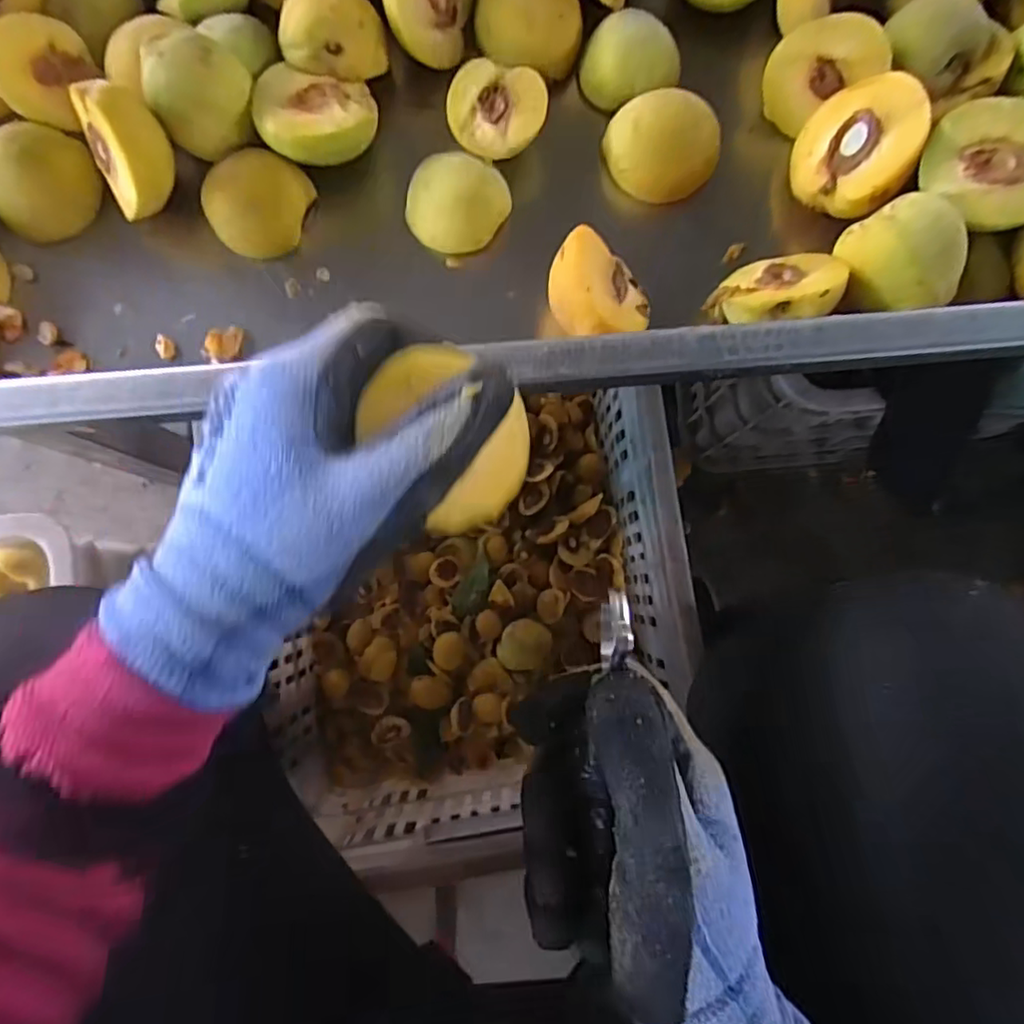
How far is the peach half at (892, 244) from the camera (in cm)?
30.3
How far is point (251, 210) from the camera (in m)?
0.323
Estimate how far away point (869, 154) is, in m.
0.321
